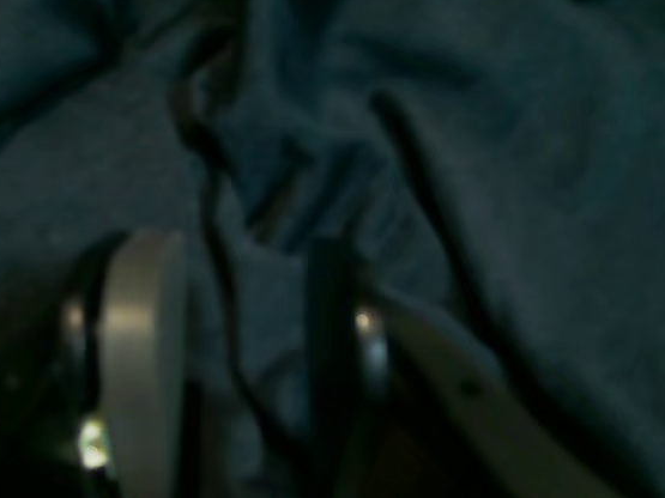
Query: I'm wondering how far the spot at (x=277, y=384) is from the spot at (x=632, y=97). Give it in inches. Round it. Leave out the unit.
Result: 5
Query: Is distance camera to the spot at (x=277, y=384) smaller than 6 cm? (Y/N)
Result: N
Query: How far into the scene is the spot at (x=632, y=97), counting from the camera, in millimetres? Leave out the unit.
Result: 184
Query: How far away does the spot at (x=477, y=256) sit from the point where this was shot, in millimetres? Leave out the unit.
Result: 153
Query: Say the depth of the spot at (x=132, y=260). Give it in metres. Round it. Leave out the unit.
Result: 0.09
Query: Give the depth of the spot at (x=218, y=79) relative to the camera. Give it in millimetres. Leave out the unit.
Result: 159
